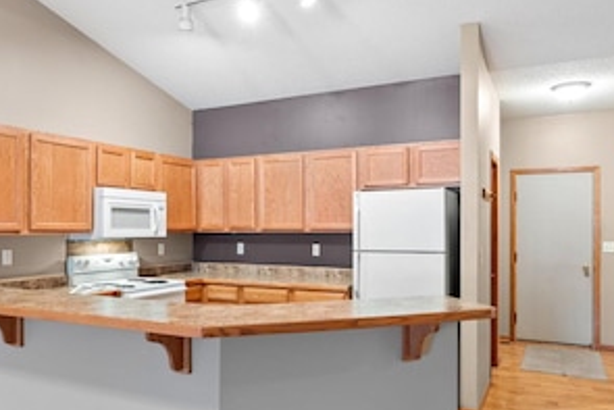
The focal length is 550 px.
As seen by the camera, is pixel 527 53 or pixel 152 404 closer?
pixel 152 404

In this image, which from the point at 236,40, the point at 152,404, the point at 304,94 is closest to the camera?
the point at 152,404

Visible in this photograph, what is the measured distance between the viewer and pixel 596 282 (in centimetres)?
619

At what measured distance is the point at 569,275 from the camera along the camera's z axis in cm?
632

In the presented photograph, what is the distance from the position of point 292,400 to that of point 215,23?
329cm

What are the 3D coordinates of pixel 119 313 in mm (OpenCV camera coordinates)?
(-700, 404, 1998)

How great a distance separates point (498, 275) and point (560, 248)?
0.93 meters

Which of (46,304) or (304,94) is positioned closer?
(46,304)

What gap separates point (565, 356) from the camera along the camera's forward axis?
577cm

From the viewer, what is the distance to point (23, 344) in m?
2.55

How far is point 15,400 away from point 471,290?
2.87 meters

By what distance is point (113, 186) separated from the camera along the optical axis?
4.66 meters

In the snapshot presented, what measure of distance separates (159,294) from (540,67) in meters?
3.73

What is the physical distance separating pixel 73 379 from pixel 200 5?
2.93m

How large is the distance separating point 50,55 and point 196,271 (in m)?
2.57

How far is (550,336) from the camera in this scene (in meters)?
6.40

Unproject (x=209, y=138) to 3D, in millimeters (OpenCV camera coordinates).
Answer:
(-1080, -719, 5949)

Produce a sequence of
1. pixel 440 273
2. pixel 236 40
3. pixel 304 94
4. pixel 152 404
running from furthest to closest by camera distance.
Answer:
pixel 304 94 > pixel 236 40 > pixel 440 273 > pixel 152 404

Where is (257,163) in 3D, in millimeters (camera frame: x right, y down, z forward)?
(-504, -403, 5375)

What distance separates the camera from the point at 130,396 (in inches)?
87.2

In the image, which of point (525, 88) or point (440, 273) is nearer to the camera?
point (440, 273)

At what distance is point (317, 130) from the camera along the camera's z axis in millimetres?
5446

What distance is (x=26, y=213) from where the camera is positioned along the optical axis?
3857 millimetres
